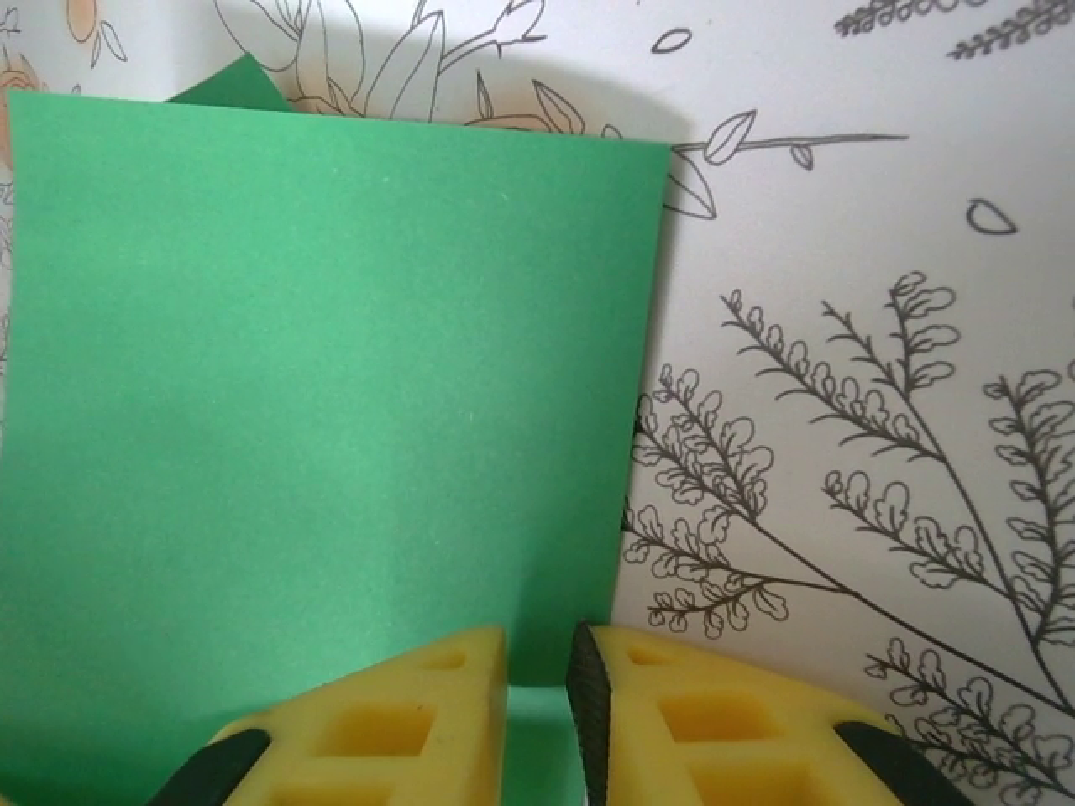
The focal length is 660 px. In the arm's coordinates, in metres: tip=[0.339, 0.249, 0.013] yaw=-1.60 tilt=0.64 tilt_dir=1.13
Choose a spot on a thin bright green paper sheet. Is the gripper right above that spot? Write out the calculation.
Thin bright green paper sheet: pixel (326, 353)
Where the gripper would land: (550, 652)
Offset right in the picture ≈ -0.025 m
Offset up in the picture ≈ 0.043 m
Picture right, in the arm's axes = (cos(yaw), sin(yaw)) = (cos(-1.60), sin(-1.60)) = (-0.029, -1.000)
Picture up, in the arm's axes = (-sin(yaw), cos(yaw)) = (1.000, -0.029)
Move = offset right × picture right + offset up × picture up = -0.025 × (-0.029, -1.000) + 0.043 × (1.000, -0.029) = (0.044, 0.024) m
Goal = tip + move = (0.339, 0.249) + (0.044, 0.024) = (0.383, 0.273) m
Distance to move = √(0.044² + 0.024²) = 0.050 m
Lined up (within 0.02 m)? 0.050 ≥ 0.02, so no
